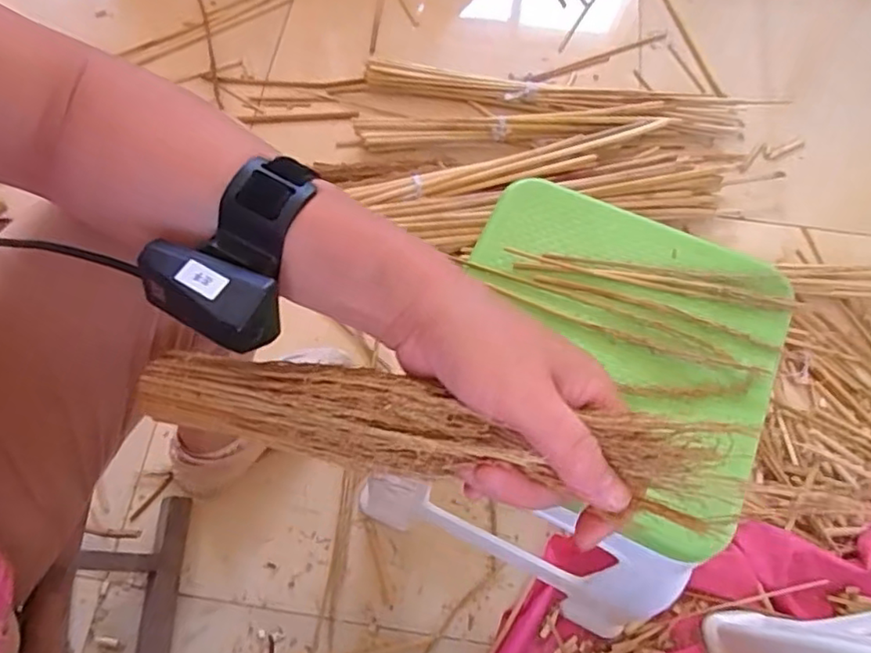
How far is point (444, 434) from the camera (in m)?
0.277
